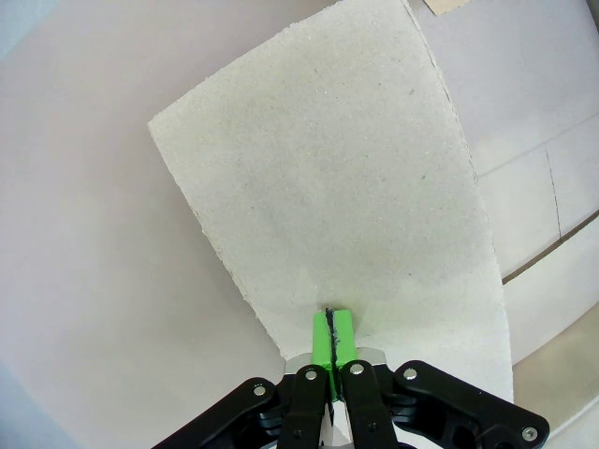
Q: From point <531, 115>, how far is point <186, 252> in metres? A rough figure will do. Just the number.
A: 0.28
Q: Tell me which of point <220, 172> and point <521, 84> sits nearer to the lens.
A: point <220, 172>
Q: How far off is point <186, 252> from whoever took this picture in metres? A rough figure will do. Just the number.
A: 0.23
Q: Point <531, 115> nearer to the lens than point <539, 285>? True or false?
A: True.
